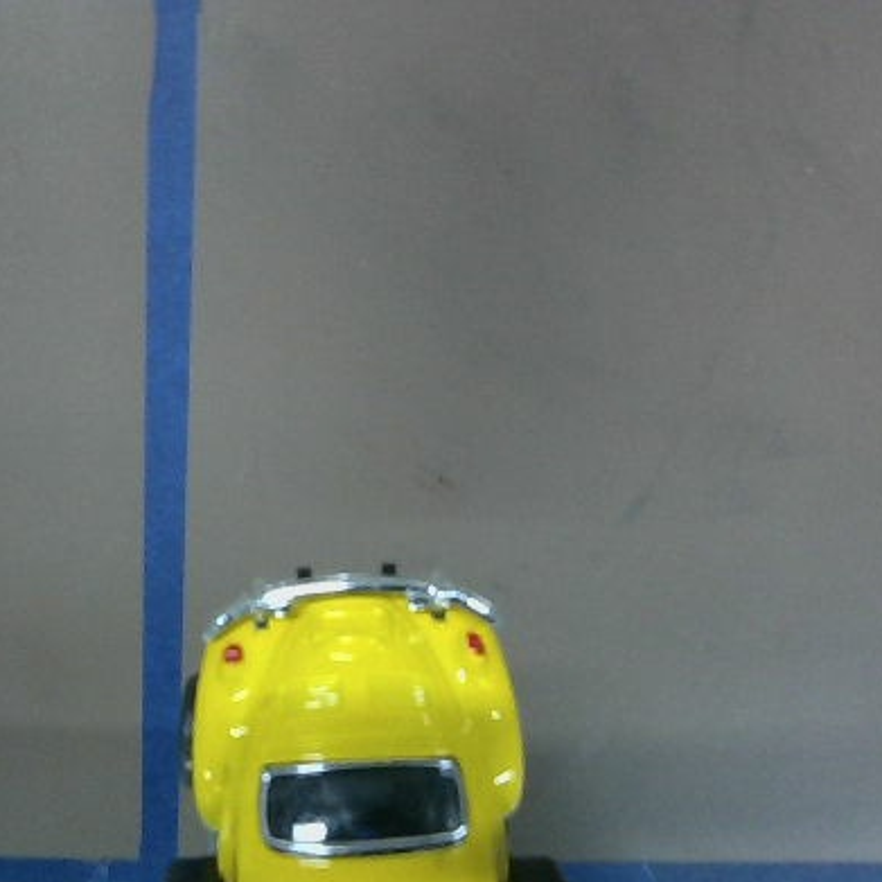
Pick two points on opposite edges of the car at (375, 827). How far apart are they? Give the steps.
Physical size ≈ 4.2 cm
Opposite edges: (210, 827), (506, 827)
Size in the image = 506 - 210 = 296 px
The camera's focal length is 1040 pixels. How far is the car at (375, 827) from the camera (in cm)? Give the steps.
Distance from the camera = focal length * physical size / size in the image = 1040 * 4.2 / 296 = 14.8 cm
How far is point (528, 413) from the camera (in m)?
0.248
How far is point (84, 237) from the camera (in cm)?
23.0
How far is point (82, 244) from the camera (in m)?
0.231
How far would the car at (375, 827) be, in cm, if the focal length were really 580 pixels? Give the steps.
Distance from the camera = focal length * physical size / size in the image = 580 * 4.2 / 296 = 8.2 cm
